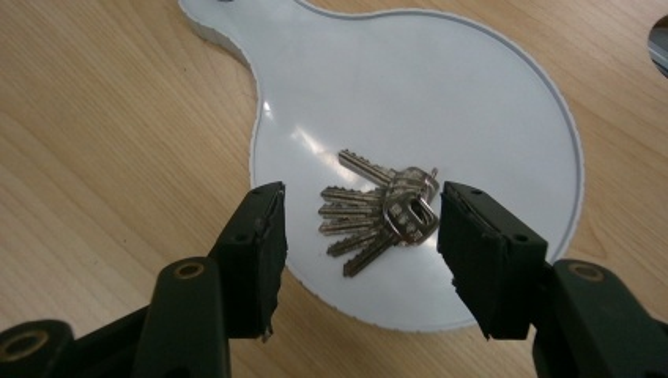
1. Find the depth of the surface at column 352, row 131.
The depth is 18.3 cm.
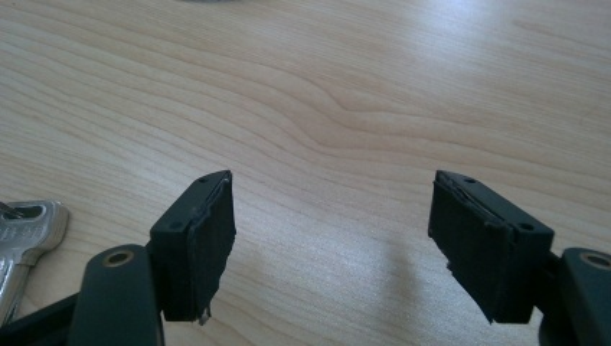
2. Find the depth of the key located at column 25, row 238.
The depth is 11.7 cm.
